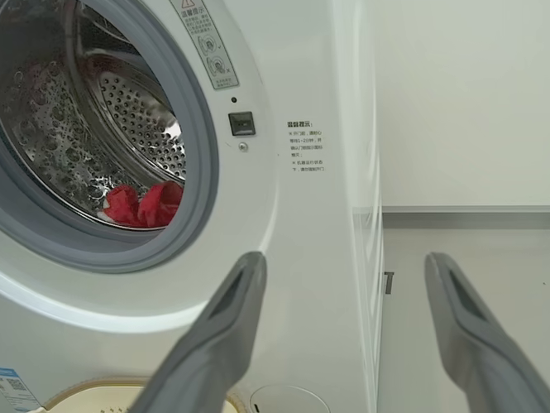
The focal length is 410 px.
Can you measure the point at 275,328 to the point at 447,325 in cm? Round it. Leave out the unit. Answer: 39
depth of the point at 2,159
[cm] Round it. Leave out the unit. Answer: 55
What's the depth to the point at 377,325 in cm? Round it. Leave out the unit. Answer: 61
